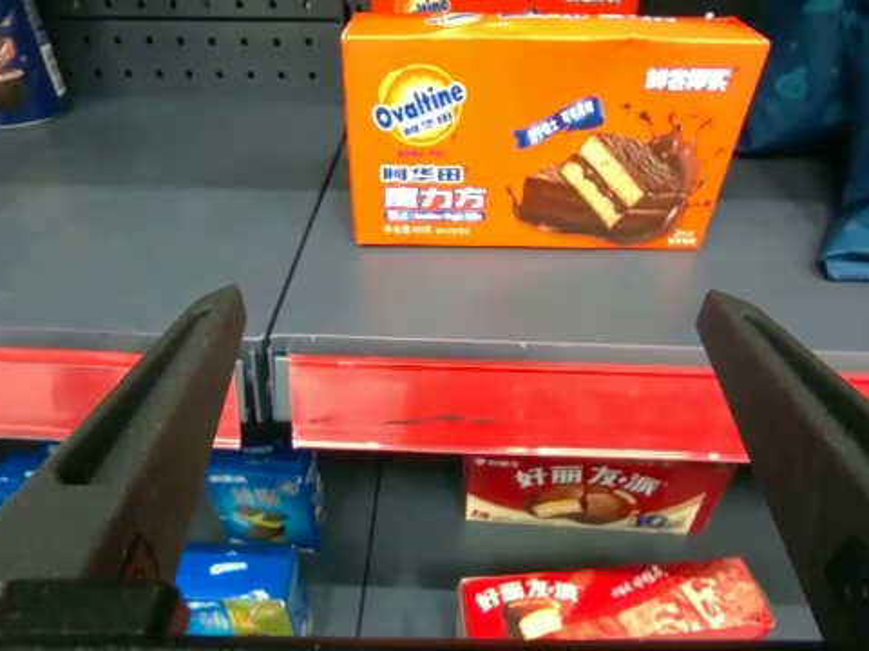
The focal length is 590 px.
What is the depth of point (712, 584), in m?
0.474
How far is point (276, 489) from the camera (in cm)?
53.0
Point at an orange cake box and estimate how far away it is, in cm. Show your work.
Location: (547, 125)
Opposite edges: (349, 128), (738, 133)
Span in pixels = sqrt((738 - 349)**2 + (133 - 128)**2) = 389 px
Real span ~ 17.8 cm
Depth = focal length * real span / span in pixels = 590 * 17.8 / 389 = 27.0 cm
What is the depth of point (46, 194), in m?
0.346
